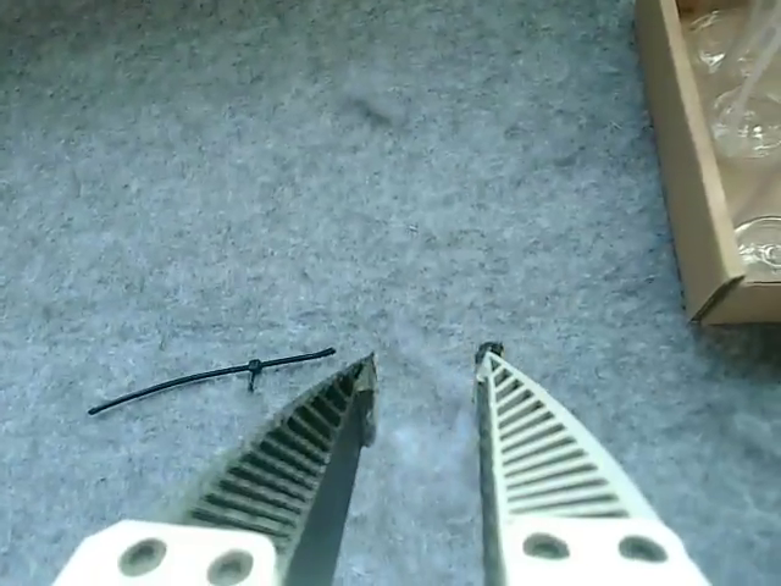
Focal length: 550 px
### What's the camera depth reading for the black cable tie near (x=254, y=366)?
223 millimetres

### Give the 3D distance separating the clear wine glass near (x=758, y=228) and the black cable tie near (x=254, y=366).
199 millimetres

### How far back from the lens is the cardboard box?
173 millimetres

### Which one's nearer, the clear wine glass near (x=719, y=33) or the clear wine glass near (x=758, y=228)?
the clear wine glass near (x=758, y=228)

